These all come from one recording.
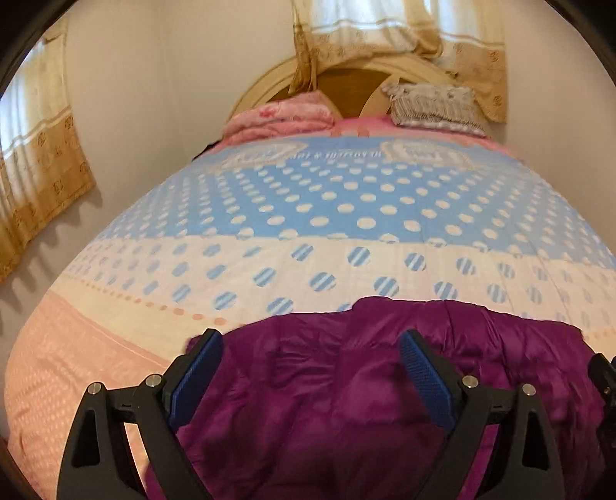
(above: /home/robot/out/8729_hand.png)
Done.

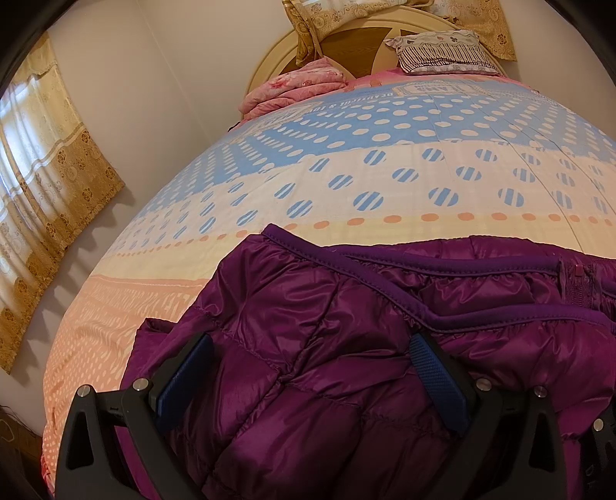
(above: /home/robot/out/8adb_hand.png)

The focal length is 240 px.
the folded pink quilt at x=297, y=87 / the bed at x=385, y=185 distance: 1062 mm
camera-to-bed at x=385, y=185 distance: 223 mm
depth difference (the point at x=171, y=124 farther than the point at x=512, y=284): 1354 mm
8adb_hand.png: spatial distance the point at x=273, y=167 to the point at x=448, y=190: 276 mm
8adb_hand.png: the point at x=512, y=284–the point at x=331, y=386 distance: 102 mm
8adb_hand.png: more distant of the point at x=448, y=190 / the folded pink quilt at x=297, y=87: the folded pink quilt at x=297, y=87
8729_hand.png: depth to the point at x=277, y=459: 110 mm
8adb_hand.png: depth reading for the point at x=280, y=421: 82 mm
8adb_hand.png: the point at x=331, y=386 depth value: 90 mm
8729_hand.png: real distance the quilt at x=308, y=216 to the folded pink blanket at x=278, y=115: 890 mm
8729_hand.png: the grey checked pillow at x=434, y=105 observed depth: 920 mm
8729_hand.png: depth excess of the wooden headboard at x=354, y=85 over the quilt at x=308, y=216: 738 mm
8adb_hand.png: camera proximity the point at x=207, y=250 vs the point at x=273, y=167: the point at x=207, y=250
